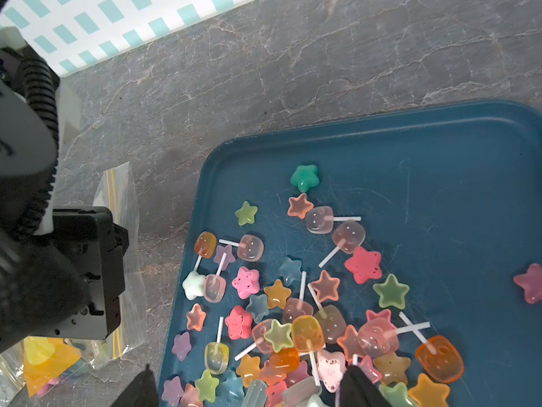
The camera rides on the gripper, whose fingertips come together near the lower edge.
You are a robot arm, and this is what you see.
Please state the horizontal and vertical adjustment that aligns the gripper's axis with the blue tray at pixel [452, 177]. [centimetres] 15.0 centimetres to the right, then 2.6 centimetres up
